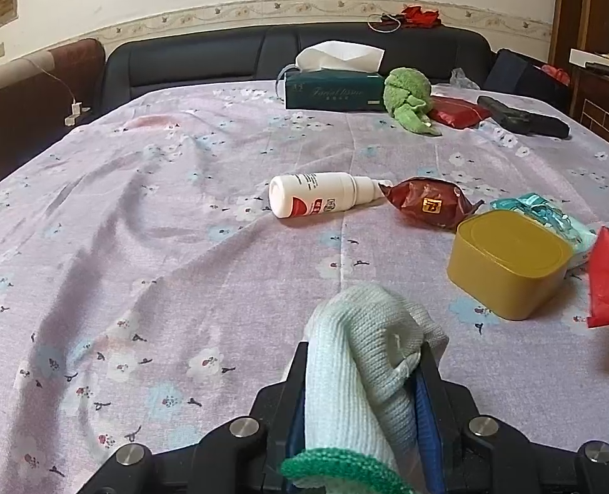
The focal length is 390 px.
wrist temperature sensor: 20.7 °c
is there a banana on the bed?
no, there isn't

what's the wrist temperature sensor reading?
20.7 °c

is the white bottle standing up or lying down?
lying on its side

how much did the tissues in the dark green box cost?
i can't tell the price of the tissues from a photo.

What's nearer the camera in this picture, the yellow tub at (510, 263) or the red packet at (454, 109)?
The yellow tub.

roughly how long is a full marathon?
about 42 kilometres

